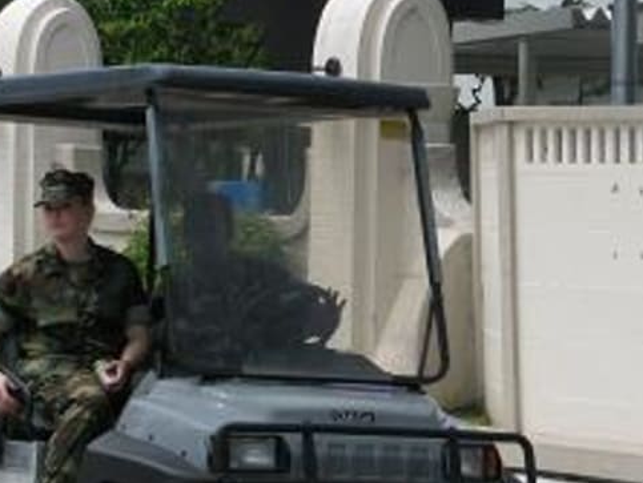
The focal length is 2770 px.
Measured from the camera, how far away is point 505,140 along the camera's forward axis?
1870 centimetres

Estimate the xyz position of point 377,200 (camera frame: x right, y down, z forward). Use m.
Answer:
(0.21, -0.16, 10.61)

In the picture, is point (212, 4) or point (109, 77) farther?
point (212, 4)

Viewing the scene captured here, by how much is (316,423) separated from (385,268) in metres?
1.51

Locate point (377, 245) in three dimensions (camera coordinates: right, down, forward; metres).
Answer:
(0.21, 0.02, 10.48)

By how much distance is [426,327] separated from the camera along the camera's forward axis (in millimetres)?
10439

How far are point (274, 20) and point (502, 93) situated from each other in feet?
45.0

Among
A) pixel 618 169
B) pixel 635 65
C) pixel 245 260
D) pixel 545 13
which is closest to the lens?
pixel 245 260

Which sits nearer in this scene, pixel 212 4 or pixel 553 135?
pixel 553 135

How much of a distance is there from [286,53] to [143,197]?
13.6 meters

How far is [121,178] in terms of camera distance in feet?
37.6

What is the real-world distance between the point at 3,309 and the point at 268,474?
71.2 inches

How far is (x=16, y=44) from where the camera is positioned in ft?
76.2

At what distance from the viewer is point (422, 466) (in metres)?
9.64

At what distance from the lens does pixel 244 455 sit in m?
9.35

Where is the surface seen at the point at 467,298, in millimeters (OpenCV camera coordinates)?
(1021, 399, 19339)

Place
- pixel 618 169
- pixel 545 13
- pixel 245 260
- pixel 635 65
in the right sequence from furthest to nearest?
pixel 545 13, pixel 635 65, pixel 618 169, pixel 245 260

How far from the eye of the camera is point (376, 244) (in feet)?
33.6

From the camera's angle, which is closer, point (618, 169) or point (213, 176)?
point (213, 176)

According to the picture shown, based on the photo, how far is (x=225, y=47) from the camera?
118 feet

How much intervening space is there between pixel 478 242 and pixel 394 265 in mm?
8056

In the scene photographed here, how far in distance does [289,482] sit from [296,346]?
0.93m

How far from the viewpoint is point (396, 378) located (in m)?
10.2
